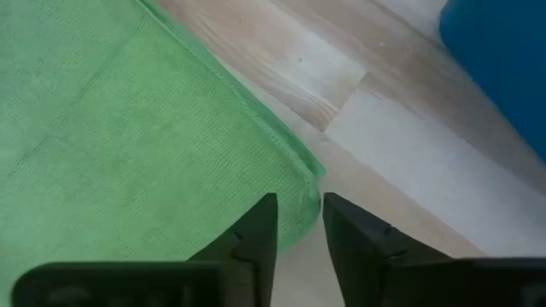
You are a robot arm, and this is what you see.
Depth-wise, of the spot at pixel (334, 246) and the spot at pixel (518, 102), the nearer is the spot at pixel (334, 246).
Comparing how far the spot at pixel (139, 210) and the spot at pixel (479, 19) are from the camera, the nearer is the spot at pixel (479, 19).
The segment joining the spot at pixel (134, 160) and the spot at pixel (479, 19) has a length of seven inches.
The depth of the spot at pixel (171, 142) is six inches.
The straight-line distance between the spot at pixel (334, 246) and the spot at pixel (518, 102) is five inches.
